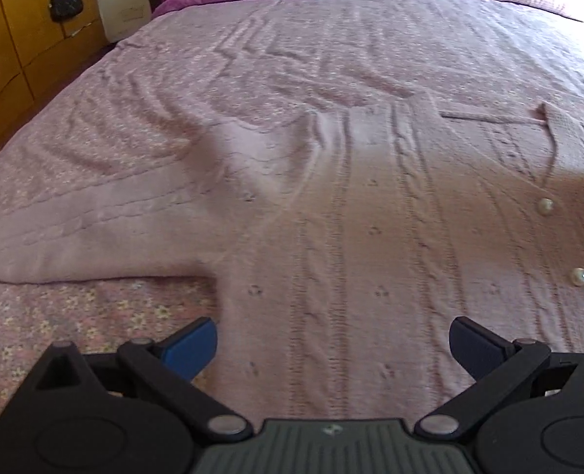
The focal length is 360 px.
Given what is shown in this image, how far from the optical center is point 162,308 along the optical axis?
22.4 cm

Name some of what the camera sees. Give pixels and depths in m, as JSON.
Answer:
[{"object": "bed", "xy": [279, 53], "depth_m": 0.547}, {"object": "pink knitted cardigan", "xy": [353, 224], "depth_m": 0.246}]

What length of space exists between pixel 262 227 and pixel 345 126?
0.15m

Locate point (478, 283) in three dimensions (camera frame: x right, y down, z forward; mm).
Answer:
(114, 29, 202)

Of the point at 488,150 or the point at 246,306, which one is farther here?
the point at 488,150

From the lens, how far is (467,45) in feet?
1.72

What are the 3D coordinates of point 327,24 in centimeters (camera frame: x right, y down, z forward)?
(6.3, -43.7, 65.5)

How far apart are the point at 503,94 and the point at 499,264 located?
282 mm

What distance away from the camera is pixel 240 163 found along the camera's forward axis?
291mm

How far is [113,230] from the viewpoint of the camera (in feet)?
0.93

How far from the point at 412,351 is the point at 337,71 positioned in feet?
1.32

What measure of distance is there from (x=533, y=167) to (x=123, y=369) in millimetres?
334

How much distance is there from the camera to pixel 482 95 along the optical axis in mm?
371

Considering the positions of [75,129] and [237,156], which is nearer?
[237,156]

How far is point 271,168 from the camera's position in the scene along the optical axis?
306 millimetres

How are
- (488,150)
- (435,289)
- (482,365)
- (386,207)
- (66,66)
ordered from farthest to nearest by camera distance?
(66,66) → (488,150) → (386,207) → (435,289) → (482,365)

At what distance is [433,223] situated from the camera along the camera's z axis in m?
0.24

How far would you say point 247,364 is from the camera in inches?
7.42
